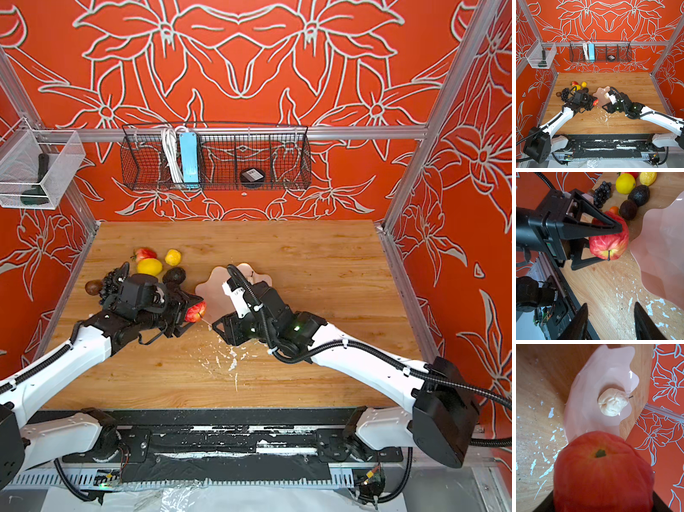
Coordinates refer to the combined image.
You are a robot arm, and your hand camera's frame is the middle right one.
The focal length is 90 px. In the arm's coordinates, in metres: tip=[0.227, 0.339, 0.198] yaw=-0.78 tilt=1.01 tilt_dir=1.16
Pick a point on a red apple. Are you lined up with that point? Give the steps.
Red apple: at (609, 241)
Where the gripper would land if it went straight down: (646, 302)
Error right in the picture: about -0.005 m
Error up in the picture: about 0.077 m
Picture right, in the arm's axes = (cos(yaw), sin(yaw)) = (cos(-0.78), sin(-0.78)) = (0.711, -0.703)
Picture up, in the arm's axes = (-sin(yaw), cos(yaw)) = (0.703, 0.711)
Move = error right * picture right + error up * picture up = -0.005 * (0.711, -0.703) + 0.077 * (0.703, 0.711) = (0.051, 0.058) m
Goal = tip + move = (0.227, 0.339) + (0.051, 0.058) = (0.278, 0.397) m
Distance to move = sqrt(0.051^2 + 0.058^2) = 0.077 m
Lined up (within 0.02 m)? 0.077 >= 0.02, so no
